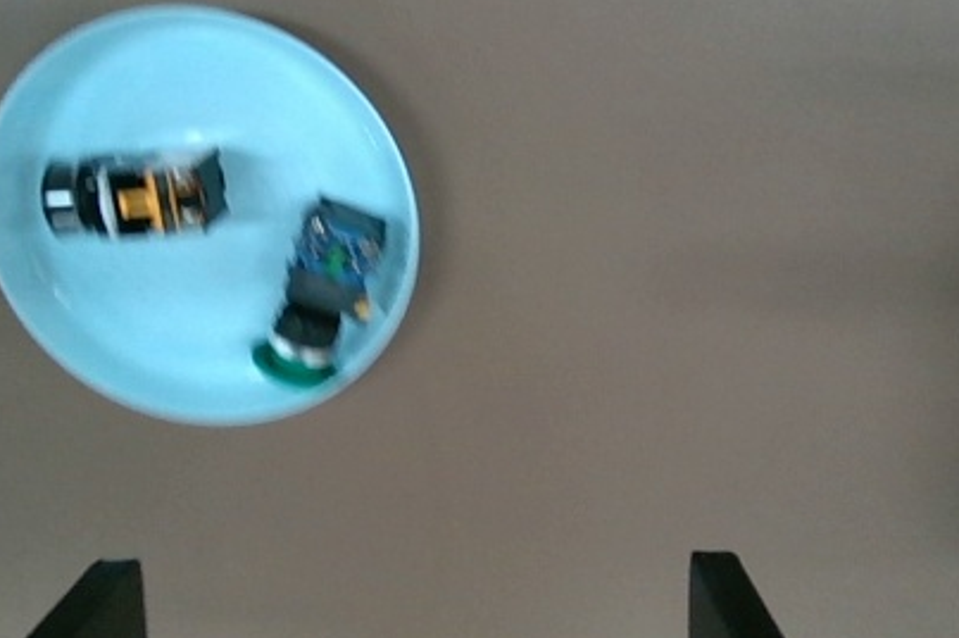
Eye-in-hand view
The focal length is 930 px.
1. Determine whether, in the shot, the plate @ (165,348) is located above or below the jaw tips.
The plate @ (165,348) appears above the jaw tips in the shot.
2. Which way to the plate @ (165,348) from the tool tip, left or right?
My answer: left.
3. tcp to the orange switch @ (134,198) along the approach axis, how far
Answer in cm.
Around 21.0 cm to go.
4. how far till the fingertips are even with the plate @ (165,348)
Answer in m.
0.260 m from the fingertips.
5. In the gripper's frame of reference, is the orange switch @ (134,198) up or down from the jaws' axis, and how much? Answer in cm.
Move 5.5 cm up.
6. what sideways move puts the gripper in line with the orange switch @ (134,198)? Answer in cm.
Maybe 12.9 cm to the left.
